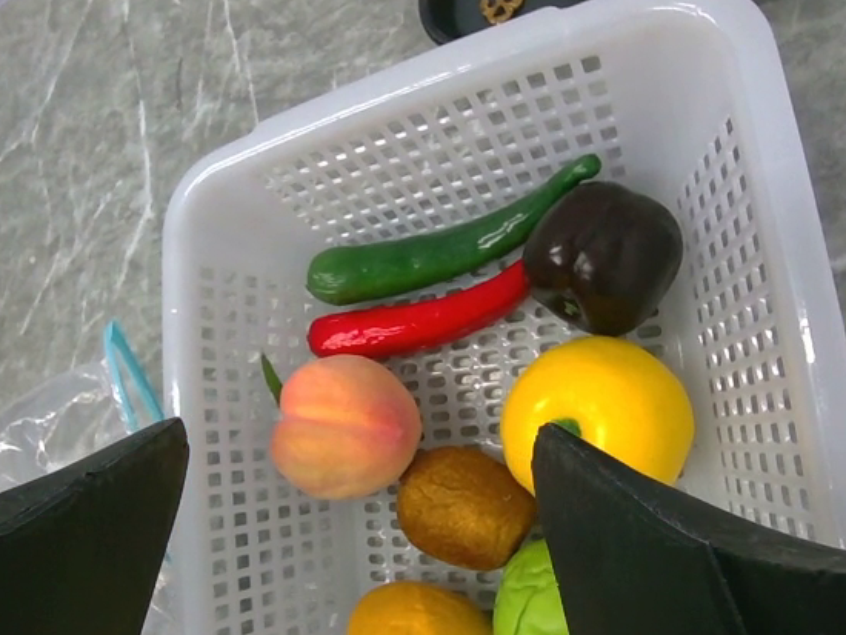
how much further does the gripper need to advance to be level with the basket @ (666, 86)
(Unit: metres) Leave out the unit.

0.139

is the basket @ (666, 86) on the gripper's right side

Yes.

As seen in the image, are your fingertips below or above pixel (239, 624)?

Above.

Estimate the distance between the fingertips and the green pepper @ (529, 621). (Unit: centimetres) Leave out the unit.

13.8

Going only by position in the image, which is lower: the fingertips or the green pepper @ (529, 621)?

The green pepper @ (529, 621).

